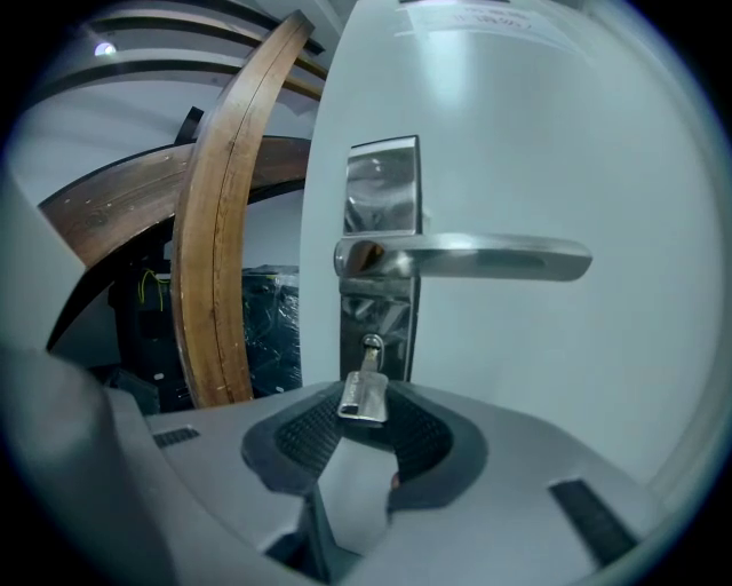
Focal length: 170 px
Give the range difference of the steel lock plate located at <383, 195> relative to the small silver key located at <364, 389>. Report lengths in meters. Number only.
0.035
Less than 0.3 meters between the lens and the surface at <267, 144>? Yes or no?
no
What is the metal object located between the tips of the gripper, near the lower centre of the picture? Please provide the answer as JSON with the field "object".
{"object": "key"}
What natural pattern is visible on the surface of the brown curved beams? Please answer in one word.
Grain
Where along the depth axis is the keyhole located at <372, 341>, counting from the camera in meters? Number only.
0.145
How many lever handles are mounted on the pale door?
There is one lever handle on the door.
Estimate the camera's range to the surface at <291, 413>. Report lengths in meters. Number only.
0.062
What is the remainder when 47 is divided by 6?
The remainder is 5.
